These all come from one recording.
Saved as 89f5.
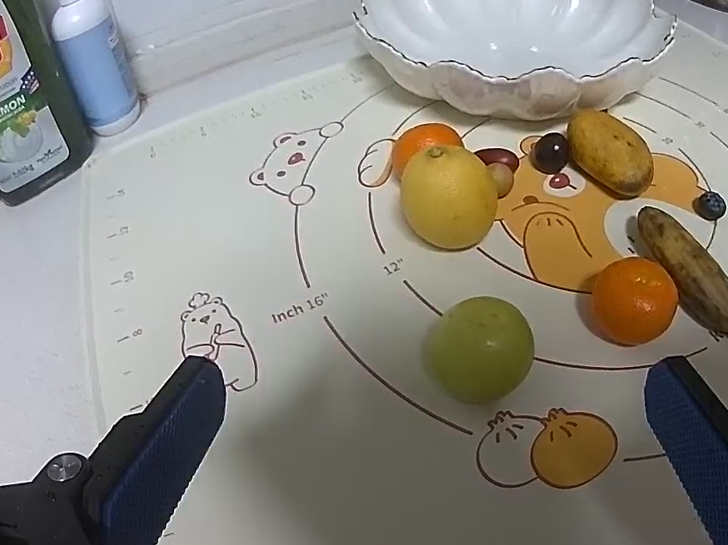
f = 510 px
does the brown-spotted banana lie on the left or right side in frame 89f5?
right
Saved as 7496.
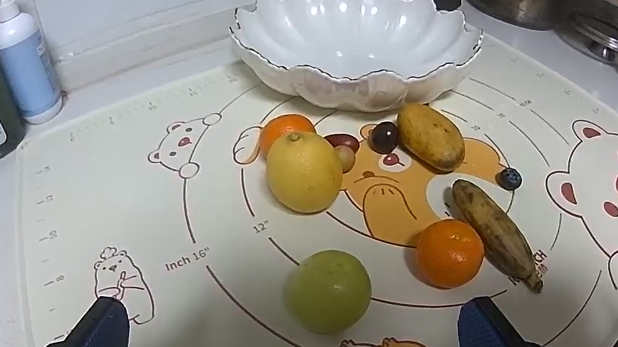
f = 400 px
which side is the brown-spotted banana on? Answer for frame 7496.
right
